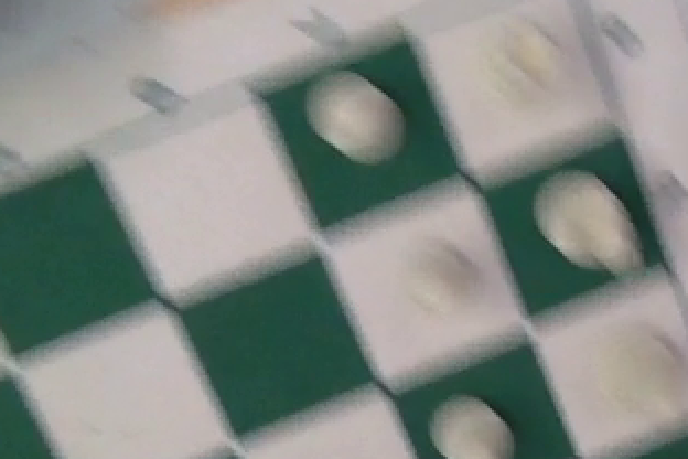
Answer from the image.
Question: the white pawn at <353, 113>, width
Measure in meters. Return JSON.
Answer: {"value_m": 0.016}

